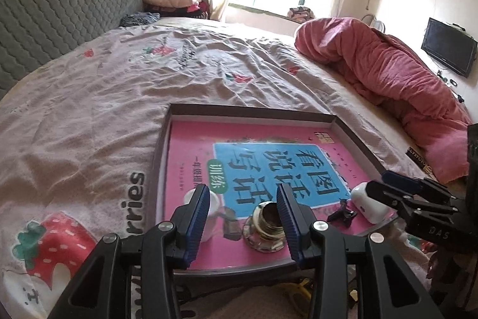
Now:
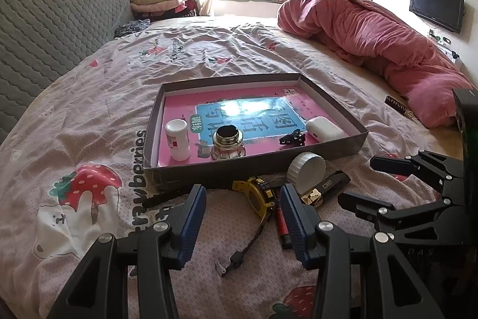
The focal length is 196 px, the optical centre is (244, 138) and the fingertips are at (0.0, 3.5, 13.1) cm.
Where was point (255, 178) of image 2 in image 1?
[308, 281]
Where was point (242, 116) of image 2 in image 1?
[277, 172]
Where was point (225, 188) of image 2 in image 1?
[263, 285]
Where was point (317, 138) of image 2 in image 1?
[365, 213]
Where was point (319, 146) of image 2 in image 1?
[372, 231]
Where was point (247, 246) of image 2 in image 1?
out of view
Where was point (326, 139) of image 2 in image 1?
[374, 217]
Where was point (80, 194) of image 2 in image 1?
[53, 265]
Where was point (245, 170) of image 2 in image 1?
[295, 268]
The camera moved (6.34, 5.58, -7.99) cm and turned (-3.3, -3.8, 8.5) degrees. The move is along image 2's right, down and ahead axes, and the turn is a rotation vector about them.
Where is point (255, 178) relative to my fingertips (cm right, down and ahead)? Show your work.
In image 1: (308, 281)
Lens distortion: too large to triangulate
Depth ≈ 19.7 cm
Right of the camera = (x − centre x) × depth ÷ focal length = (255 − 244) × 19.7 ÷ 196 = 1.1 cm
Down from the camera = (y − centre y) × depth ÷ focal length = (178 − 138) × 19.7 ÷ 196 = 4.0 cm
From the fingertips = (right, down, depth) − fingertips = (1.1, 4.0, 19.7) − (0.0, 3.5, 13.1) = (1.1, 0.5, 6.6) cm
Is that point where the fingertips would close? no
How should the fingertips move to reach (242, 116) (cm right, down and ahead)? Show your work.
In image 1: (277, 172)
Lens distortion: small
With the camera's turn undone = (277, 172) rotated by (3.3, 3.8, -8.5) degrees = (294, 155)
Shift in x = 294 − 242 = 52 px
Pixels from centre = 294 − 244 = 50 px
Depth = (focal length × move right − pixels from centre × move ahead) ÷ shift = (196 × 6.34 − 50 × (-7.99)) ÷ 52 = (1242.64 − (-399.5)) ÷ 52 = 1642.14 ÷ 52 = 31.6 cm
Right of the camera = (x − centre x) × depth ÷ focal length = (242 − 244) × 31.6 ÷ 196 = -0.3 cm
Down from the camera = (y − centre y) × depth ÷ focal length = (116 − 138) × 31.6 ÷ 196 = -3.5 cm
From the fingertips = (right, down, depth) − fingertips = (-0.3, -3.5, 31.6) − (0.0, 3.5, 13.1) = (-0.3, -7.0, 18.5) cm
Is that point where the fingertips would close? no
